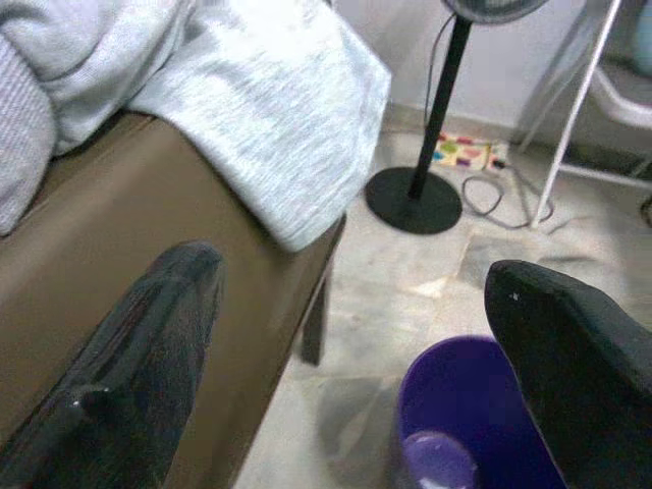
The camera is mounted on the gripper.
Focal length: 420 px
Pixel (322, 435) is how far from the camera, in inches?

~31.1 in

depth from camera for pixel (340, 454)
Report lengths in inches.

~30.4 in

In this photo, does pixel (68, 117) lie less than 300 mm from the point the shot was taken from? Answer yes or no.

yes

